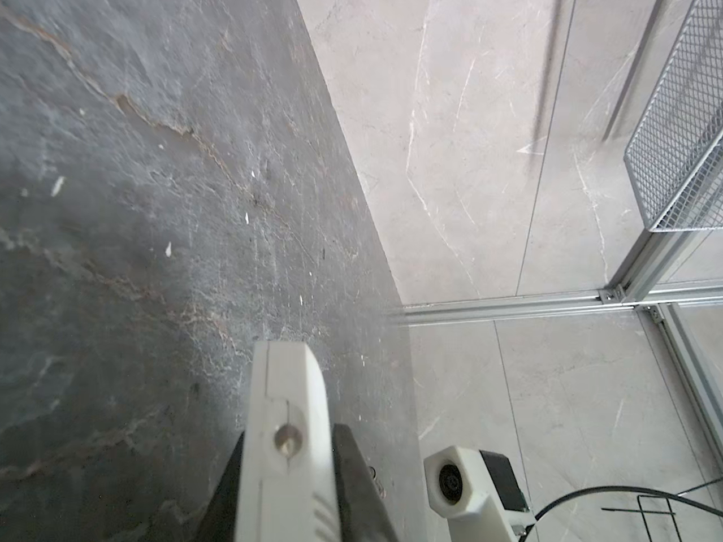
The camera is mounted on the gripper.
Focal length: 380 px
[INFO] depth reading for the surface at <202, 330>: 12.7 cm
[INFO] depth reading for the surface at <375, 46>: 36.3 cm
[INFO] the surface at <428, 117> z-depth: 44.5 cm
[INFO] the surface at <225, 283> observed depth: 14.5 cm
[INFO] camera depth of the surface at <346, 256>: 35.9 cm
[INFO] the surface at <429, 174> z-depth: 52.9 cm
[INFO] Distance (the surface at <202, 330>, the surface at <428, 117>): 39.0 cm
